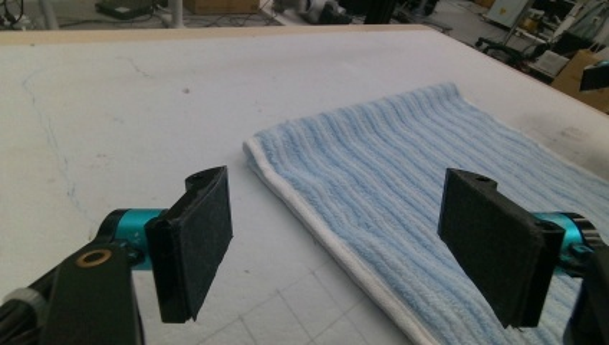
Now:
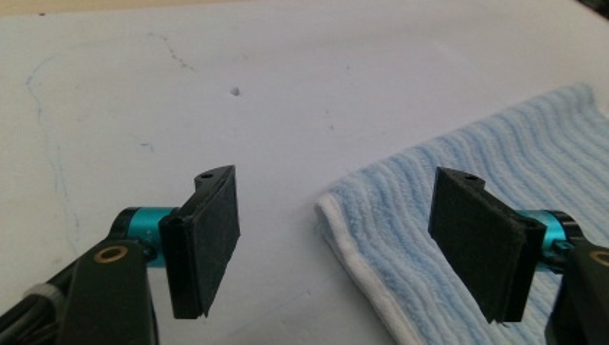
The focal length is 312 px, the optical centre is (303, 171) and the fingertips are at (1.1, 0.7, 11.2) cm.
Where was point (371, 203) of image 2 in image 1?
[282, 141]
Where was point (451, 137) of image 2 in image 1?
[346, 108]
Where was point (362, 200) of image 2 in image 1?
[275, 139]
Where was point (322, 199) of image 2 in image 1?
[248, 139]
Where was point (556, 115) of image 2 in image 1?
[428, 100]
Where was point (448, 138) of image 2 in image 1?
[341, 107]
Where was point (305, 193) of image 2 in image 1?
[237, 142]
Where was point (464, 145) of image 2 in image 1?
[355, 113]
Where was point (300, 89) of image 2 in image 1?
[236, 89]
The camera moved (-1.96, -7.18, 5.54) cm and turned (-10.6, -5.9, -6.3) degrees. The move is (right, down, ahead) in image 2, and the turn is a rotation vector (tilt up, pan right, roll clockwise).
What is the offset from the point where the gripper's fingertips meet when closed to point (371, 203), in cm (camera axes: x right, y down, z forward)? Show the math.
Match in image 1: (282, 141)
Lens distortion: small
Without the rotation = (282, 141) rotated by (10.6, 5.9, 6.3) degrees = (321, 81)
Shift in y = 81 − 203 = -122 px
Pixels from centre = 81 − 171 = -90 px
Depth = (focal length × move down − pixels from centre × move ahead) ÷ shift = (312 × (-7.18) − (-90) × 5.54) ÷ (-122) = (-2240.16 − (-498.6)) ÷ (-122) = -1741.56 ÷ (-122) = 14.3 cm
Right of the camera = (x − centre x) × depth ÷ focal length = (371 − 303) × 14.3 ÷ 312 = 3.1 cm
Down from the camera = (y − centre y) × depth ÷ focal length = (203 − 171) × 14.3 ÷ 312 = 1.5 cm
Offset = (right, down, depth) − fingertips = (3.1, 1.5, 14.3) − (1.1, 0.7, 11.2) = (2.0, 0.8, 3.1) cm
Would closing now pinch that exact spot? no
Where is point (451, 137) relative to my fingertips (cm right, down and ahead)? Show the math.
Match in image 1: (346, 108)
Lens distortion: small
Without the rotation = (346, 108) rotated by (10.6, 5.9, 6.3) degrees = (393, 50)
Shift in y = 50 − 137 = -87 px
Pixels from centre = 50 − 171 = -121 px
Depth = (focal length × move down − pixels from centre × move ahead) ÷ shift = (312 × (-7.18) − (-121) × 5.54) ÷ (-87) = (-2240.16 − (-670.34)) ÷ (-87) = -1569.82 ÷ (-87) = 18.0 cm
Right of the camera = (x − centre x) × depth ÷ focal length = (451 − 303) × 18.0 ÷ 312 = 8.5 cm
Down from the camera = (y − centre y) × depth ÷ focal length = (137 − 171) × 18.0 ÷ 312 = -2.0 cm
Offset = (right, down, depth) − fingertips = (8.5, -2.0, 18.0) − (1.1, 0.7, 11.2) = (7.4, -2.7, 6.8) cm
Would closing now pinch that exact spot? no
